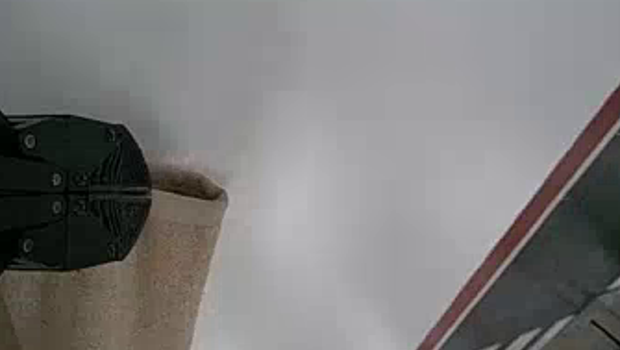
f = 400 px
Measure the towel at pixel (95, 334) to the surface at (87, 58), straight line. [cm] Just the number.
20
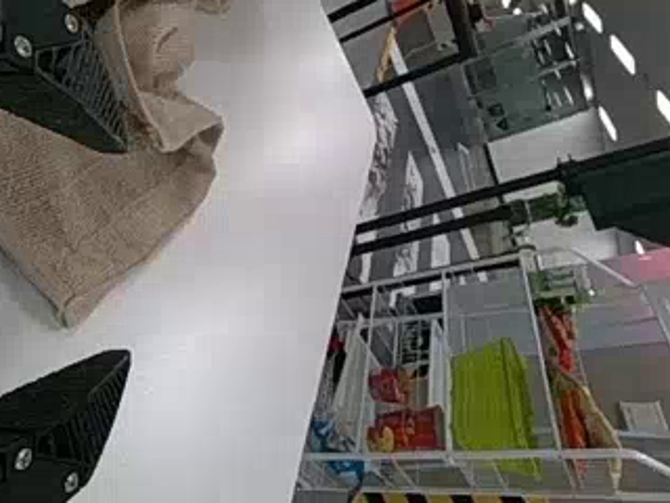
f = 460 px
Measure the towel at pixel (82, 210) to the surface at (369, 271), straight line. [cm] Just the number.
264
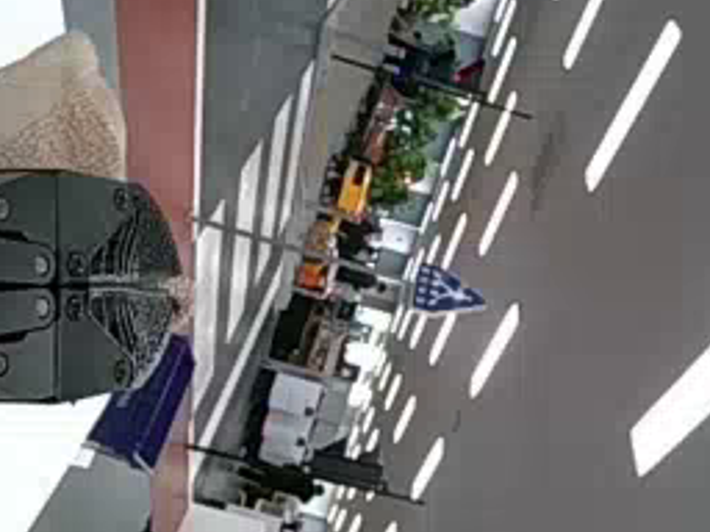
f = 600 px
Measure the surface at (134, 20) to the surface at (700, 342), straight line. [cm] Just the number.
285
